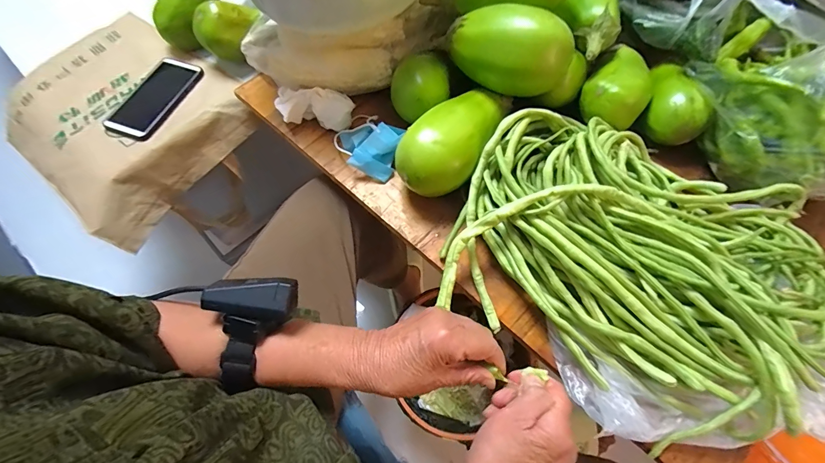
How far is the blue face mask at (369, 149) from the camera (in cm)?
47.3
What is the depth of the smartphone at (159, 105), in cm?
55.9
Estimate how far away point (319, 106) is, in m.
0.473
